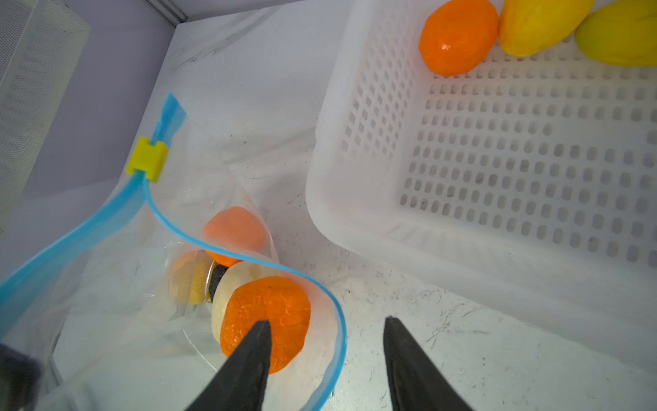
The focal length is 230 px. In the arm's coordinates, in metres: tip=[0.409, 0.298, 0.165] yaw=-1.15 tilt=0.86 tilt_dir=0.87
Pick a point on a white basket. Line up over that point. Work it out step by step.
White basket: at (338, 160)
Going straight down, the gripper lands at: (391, 296)
Offset right in the image ~ -0.011 m
Offset up in the image ~ 0.094 m
Image right, in the arm's axes = (cos(yaw), sin(yaw)) = (cos(-1.15), sin(-1.15)) = (0.408, -0.913)
Image up, in the arm's axes = (-sin(yaw), cos(yaw)) = (0.913, 0.408)
Move = offset right * image right + offset up * image up = -0.011 * (0.408, -0.913) + 0.094 * (0.913, 0.408) = (0.081, 0.048) m
New position = tip + move = (0.409, 0.298) + (0.081, 0.048) = (0.490, 0.346) m
Length of the move = sqrt(0.081**2 + 0.048**2) = 0.094 m
Lined up before the move (within 0.02 m)? 0.094 >= 0.02, so no
